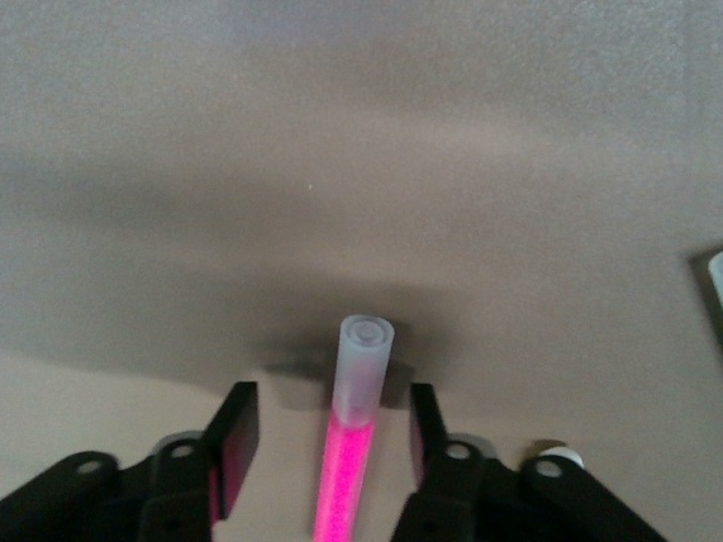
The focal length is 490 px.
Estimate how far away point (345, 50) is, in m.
0.107
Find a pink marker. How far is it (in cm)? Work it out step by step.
Position in the image: (350, 442)
Edge pixels: (326, 426), (374, 433)
Size in the image = sqrt((374 - 326)**2 + (433 - 426)**2) = 49 px
Real size ~ 1.6 cm
Distance from the camera = focal length * real size / size in the image = 490 * 1.6 / 49 = 16.0 cm
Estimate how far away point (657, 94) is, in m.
0.107
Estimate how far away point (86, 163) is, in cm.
12.7
